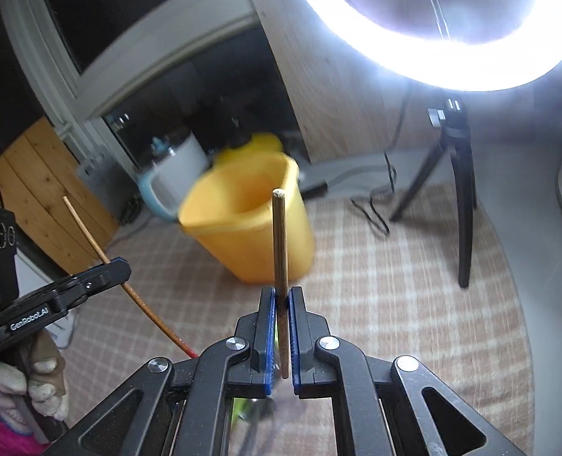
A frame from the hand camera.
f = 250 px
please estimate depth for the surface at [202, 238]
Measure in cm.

Roughly 27.8 cm from the viewpoint.

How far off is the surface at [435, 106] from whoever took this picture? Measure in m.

The surface at [435, 106] sits about 0.371 m away.

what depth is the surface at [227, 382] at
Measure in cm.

It's 6.5 cm away.

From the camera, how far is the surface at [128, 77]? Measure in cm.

It's about 45.1 cm away.

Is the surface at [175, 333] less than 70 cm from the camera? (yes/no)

yes

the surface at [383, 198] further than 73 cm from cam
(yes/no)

no

